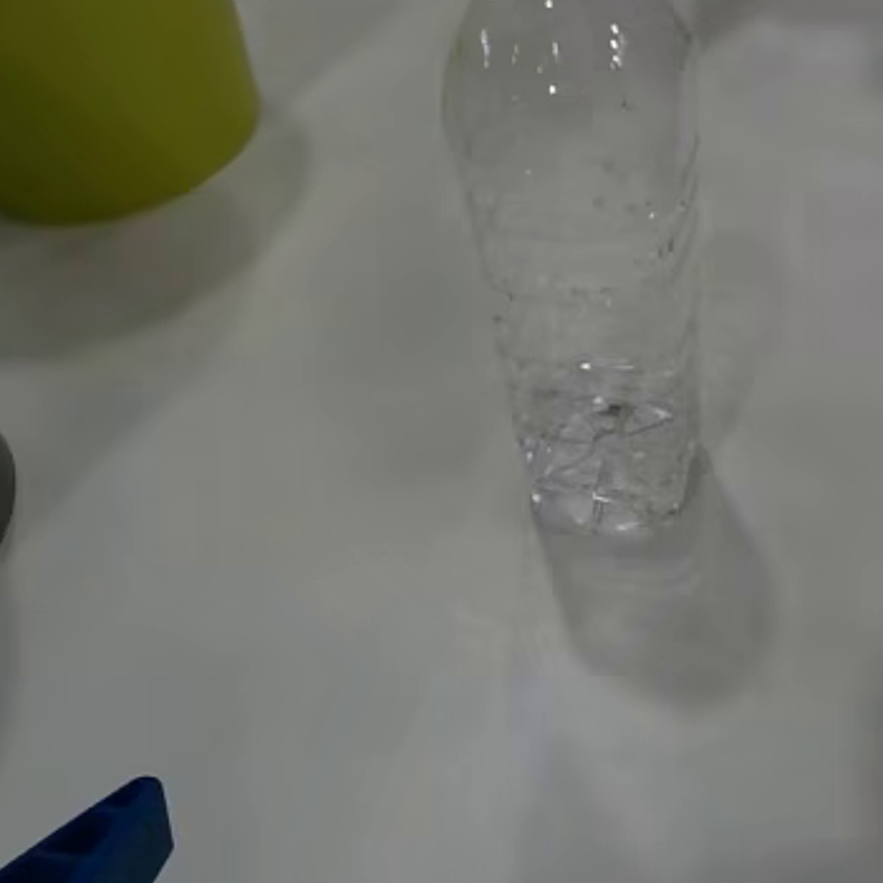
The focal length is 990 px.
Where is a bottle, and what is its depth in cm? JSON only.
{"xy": [566, 102], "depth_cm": 21.9}
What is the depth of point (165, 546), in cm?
36.4
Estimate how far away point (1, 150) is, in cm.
45.9
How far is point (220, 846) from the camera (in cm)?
29.3
